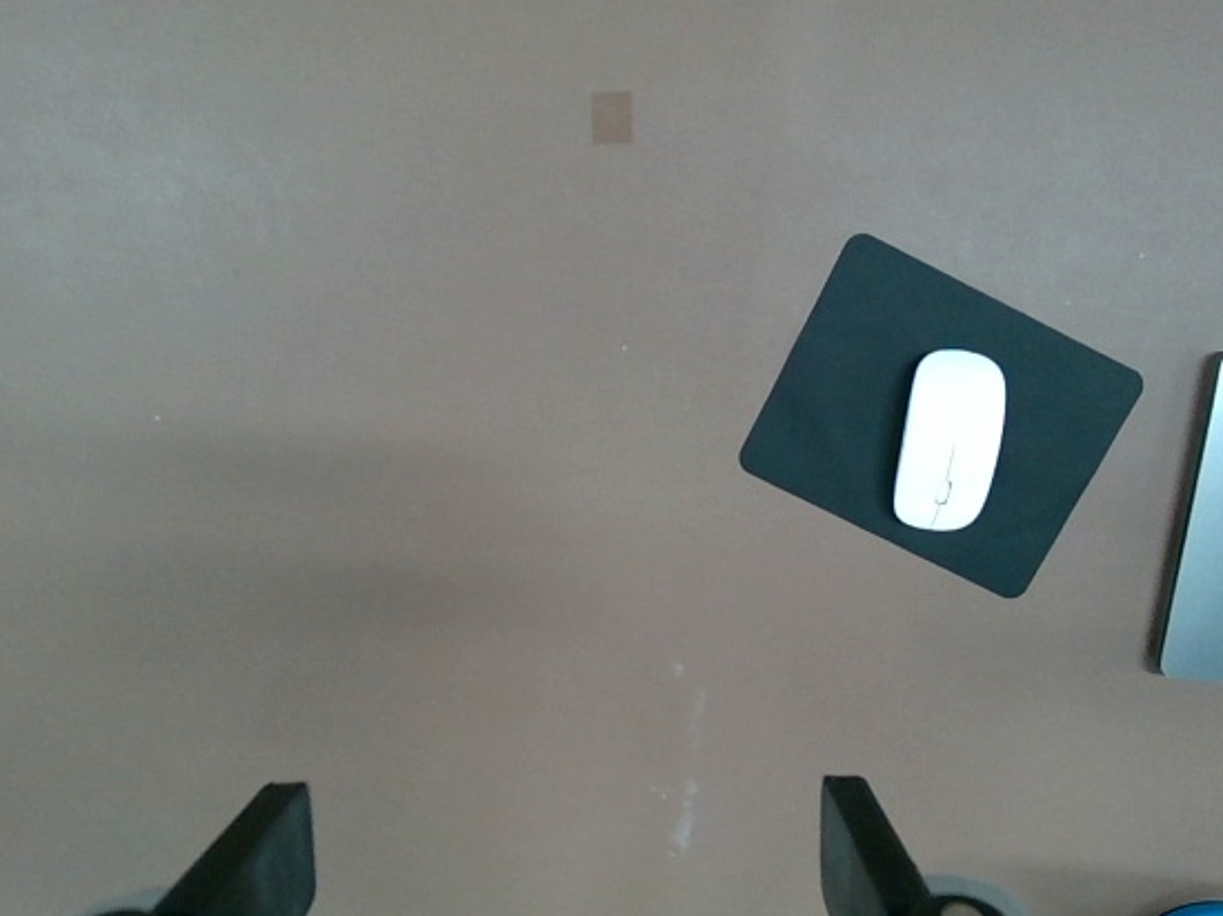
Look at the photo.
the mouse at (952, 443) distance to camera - 20.7 inches
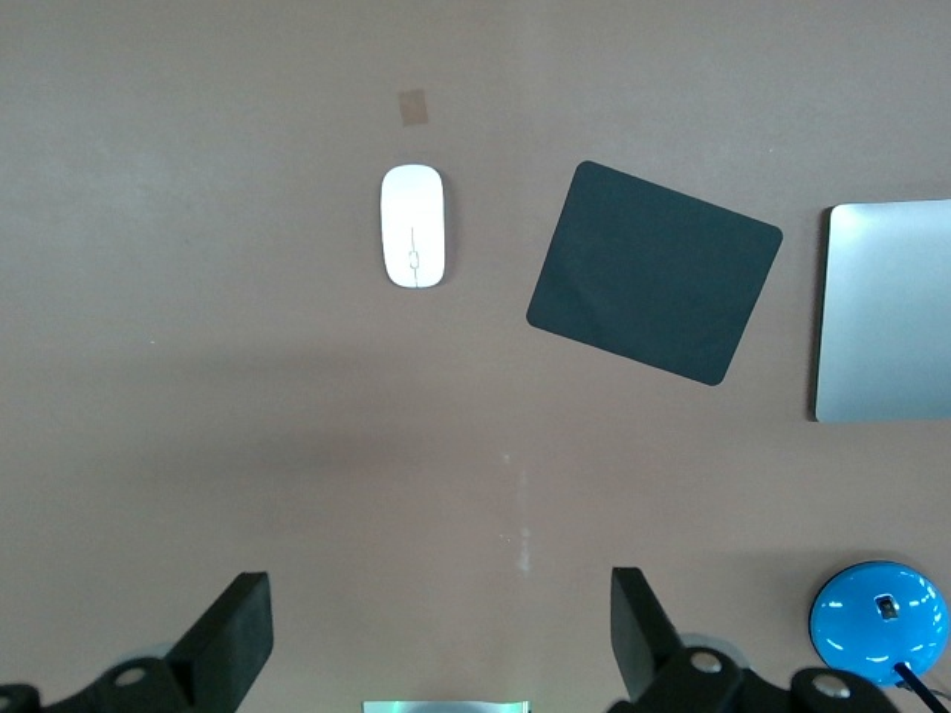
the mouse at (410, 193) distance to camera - 20.8 inches
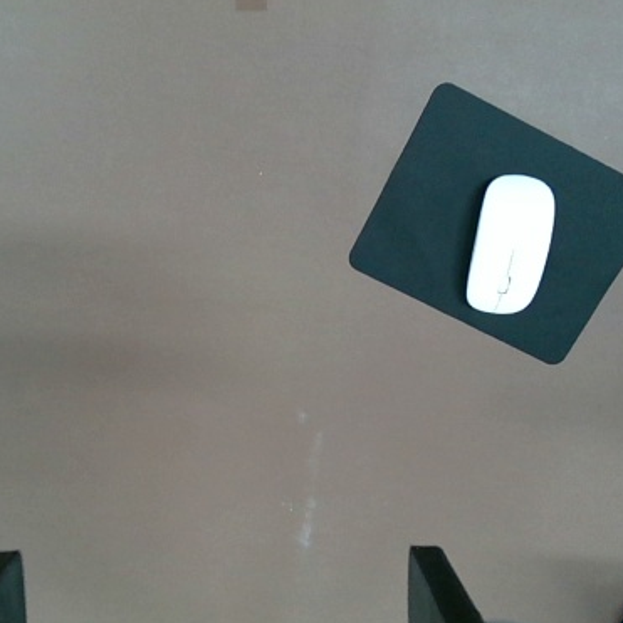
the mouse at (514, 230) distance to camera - 20.3 inches
